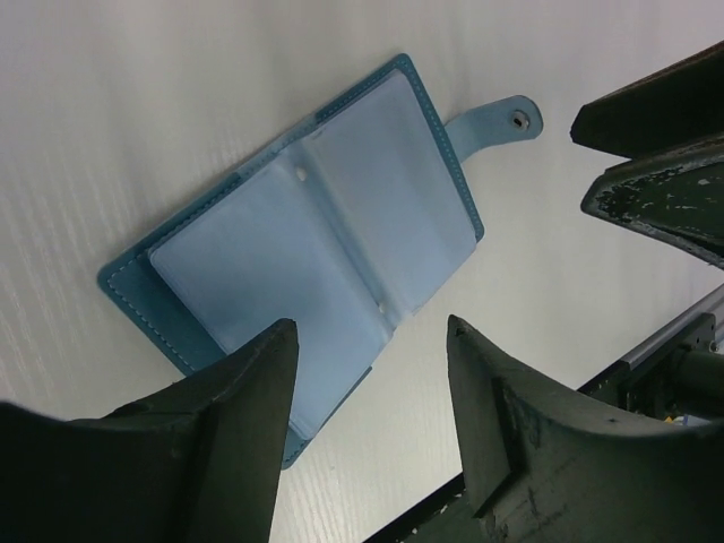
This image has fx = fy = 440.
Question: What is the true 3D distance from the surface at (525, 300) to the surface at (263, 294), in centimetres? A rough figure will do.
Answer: 18 centimetres

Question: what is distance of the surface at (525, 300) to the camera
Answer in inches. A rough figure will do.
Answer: 11 inches

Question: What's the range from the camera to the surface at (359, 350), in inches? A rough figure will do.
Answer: 7 inches

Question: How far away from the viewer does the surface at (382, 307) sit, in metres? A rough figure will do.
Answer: 0.20 metres

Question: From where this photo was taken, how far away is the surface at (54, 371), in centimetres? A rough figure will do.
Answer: 14 centimetres

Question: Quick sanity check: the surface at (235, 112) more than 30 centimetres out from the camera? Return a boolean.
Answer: false

